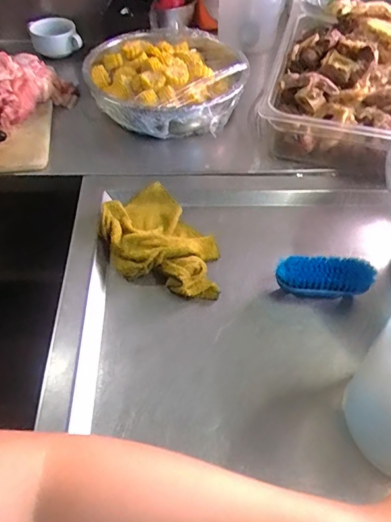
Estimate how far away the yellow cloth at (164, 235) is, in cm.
61.3
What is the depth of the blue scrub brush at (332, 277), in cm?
57.1
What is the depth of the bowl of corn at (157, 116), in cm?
83.3
